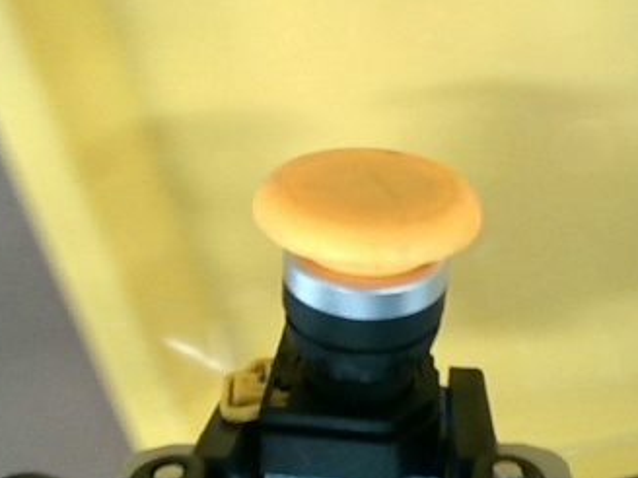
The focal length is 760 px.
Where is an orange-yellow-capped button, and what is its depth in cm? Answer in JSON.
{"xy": [360, 212], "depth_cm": 12.7}
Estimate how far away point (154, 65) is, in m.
0.194
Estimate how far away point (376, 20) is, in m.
0.191
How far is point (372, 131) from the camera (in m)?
0.202
